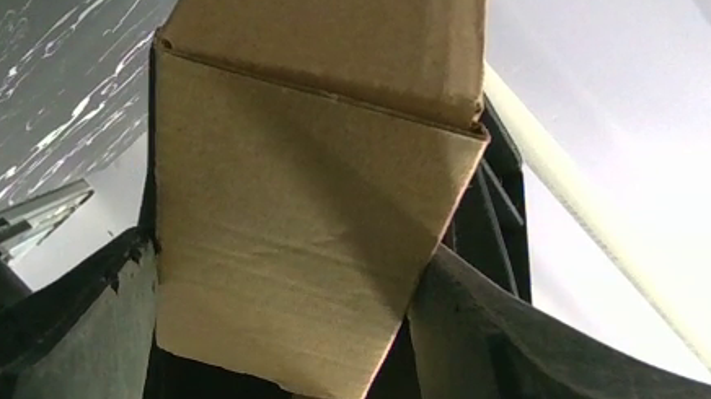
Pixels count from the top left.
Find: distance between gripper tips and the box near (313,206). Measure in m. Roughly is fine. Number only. 0.03
